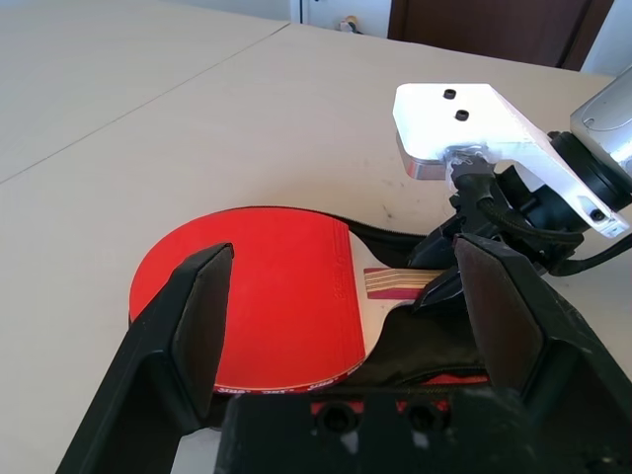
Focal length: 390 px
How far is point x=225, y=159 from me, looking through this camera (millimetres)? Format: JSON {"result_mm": 409}
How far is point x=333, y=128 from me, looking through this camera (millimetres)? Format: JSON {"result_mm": 463}
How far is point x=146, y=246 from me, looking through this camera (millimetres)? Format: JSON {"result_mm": 314}
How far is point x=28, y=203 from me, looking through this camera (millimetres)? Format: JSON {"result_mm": 342}
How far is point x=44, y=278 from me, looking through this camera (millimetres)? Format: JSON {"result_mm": 283}
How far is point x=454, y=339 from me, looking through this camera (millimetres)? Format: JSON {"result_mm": 257}
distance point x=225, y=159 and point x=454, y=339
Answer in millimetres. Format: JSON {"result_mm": 283}
